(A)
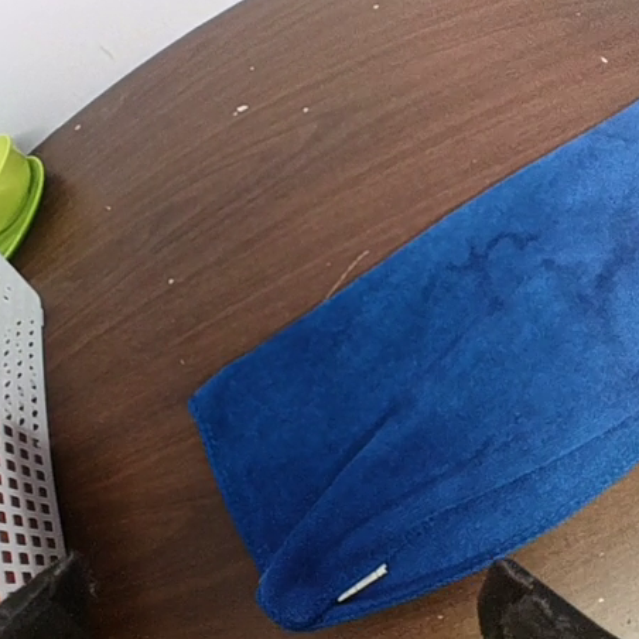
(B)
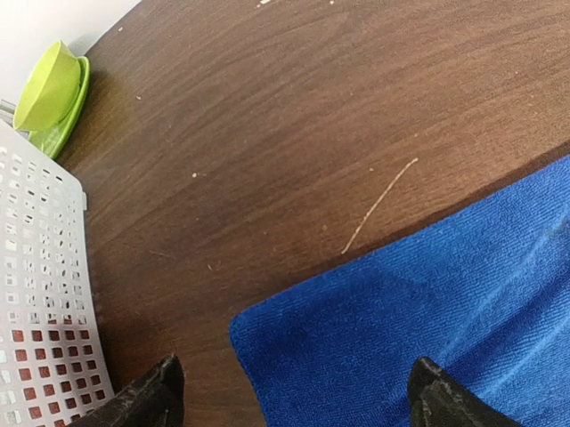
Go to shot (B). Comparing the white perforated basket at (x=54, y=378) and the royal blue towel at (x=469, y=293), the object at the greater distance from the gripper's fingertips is the white perforated basket.
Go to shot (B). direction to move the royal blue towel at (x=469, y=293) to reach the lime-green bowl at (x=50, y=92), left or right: left
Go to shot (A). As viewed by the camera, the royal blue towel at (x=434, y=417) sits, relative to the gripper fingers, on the right.
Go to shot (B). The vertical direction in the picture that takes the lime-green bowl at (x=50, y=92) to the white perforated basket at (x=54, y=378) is down.
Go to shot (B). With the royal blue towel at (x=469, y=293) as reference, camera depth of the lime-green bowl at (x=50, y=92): farther.
